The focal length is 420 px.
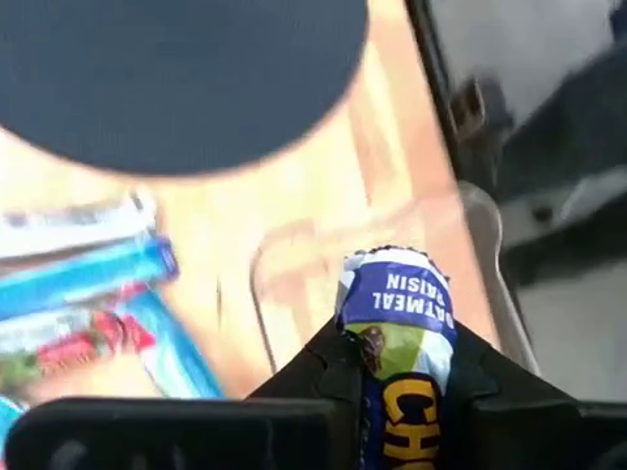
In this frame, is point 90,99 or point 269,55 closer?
point 90,99

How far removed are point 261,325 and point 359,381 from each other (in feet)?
0.916

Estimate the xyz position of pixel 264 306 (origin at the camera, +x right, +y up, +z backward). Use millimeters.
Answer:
(-39, -57, -339)

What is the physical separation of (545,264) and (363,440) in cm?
42.7

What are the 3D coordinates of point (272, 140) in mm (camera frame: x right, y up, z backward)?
(-37, 85, -381)

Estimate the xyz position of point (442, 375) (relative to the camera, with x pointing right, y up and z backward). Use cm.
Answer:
(2.0, -2.2, -6.4)

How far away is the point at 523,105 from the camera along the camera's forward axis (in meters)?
0.455

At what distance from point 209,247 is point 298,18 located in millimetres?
250

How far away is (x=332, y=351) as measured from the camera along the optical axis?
0.237 ft

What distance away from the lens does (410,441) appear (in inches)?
2.59

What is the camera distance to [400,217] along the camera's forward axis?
1.284ft

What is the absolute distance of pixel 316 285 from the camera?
1.158 ft

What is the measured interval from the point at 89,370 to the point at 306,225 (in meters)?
0.196

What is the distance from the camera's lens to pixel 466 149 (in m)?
0.412

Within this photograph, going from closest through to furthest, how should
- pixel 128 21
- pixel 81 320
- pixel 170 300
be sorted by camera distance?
pixel 81 320 → pixel 170 300 → pixel 128 21

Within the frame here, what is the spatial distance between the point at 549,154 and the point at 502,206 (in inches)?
3.77

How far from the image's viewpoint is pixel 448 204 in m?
0.408

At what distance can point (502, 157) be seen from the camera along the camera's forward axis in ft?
1.406

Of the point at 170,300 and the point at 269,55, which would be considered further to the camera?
the point at 269,55

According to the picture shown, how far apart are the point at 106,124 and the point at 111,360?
18.9cm

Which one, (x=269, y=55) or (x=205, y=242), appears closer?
(x=205, y=242)

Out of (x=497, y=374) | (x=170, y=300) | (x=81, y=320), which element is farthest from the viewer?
(x=170, y=300)

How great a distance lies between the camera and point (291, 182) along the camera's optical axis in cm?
37.7
